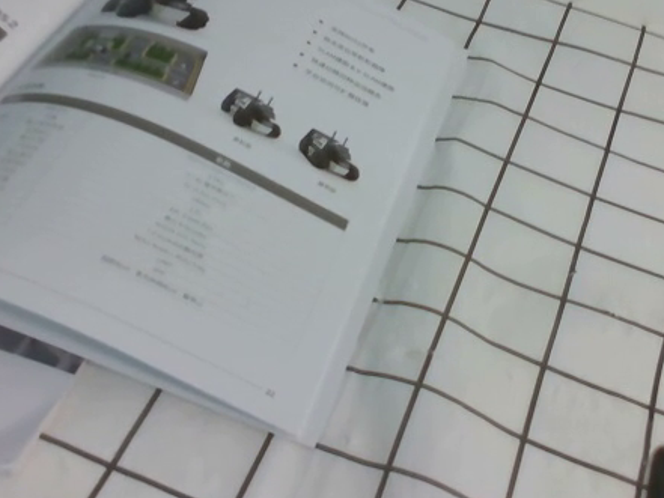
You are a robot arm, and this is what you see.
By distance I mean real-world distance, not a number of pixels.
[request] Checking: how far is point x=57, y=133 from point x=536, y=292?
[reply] 22.9 cm
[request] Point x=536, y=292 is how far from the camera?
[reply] 41.2 cm
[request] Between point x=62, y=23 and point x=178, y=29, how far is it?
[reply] 6.5 cm
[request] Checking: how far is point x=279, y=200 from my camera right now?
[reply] 42.1 cm
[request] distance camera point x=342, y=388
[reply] 36.8 cm
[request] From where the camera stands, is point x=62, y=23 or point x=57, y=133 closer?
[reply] Point x=57, y=133
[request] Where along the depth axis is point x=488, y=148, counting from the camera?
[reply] 47.0 cm
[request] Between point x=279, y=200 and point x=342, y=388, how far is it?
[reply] 9.9 cm
